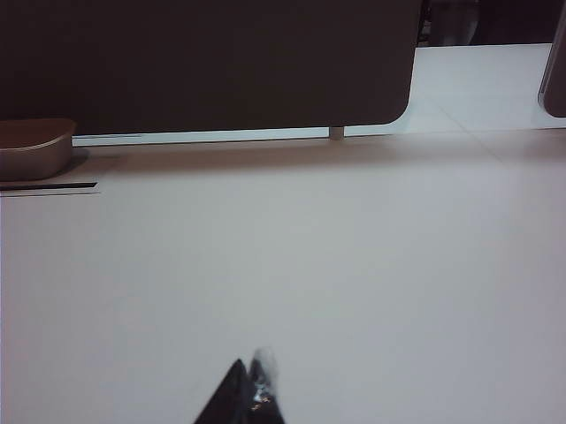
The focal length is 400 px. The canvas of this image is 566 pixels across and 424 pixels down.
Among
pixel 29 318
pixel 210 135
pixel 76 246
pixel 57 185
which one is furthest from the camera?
pixel 210 135

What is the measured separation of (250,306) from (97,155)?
405mm

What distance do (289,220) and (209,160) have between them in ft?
0.65

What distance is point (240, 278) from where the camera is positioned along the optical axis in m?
0.34

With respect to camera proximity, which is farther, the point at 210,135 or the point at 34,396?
the point at 210,135

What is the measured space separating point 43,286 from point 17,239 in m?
0.10

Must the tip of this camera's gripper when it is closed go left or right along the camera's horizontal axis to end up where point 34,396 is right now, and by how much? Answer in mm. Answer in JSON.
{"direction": "left", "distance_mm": 151}

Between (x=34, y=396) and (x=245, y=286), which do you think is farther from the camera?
(x=245, y=286)

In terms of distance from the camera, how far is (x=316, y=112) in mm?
590

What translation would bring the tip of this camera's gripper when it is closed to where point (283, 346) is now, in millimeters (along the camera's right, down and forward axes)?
(6, 58, 186)

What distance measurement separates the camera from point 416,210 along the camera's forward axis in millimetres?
435

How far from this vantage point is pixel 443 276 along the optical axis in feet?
1.12

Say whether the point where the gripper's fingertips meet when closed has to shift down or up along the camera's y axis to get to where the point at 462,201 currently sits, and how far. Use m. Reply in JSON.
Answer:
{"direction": "up", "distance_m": 0.047}

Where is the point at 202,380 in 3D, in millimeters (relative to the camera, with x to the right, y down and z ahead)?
(-55, 109, 260)

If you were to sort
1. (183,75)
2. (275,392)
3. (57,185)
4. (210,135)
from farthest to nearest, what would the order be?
(210,135) → (183,75) → (57,185) → (275,392)

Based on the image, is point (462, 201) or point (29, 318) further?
point (462, 201)

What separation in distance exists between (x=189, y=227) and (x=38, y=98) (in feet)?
1.11

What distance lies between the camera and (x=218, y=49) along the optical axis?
0.53m

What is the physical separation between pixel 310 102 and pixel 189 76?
17.3 centimetres

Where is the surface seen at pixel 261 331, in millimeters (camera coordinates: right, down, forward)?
(-19, 88, 293)

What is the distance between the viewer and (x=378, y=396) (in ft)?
0.81

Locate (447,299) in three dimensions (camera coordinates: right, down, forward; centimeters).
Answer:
(12.5, 7.0, 31.8)

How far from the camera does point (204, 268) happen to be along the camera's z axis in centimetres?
35.8

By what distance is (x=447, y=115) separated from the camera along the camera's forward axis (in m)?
0.70

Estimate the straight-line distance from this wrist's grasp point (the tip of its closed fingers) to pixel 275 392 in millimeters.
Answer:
173

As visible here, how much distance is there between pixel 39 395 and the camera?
253 millimetres

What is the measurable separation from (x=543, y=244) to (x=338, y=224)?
0.625 feet
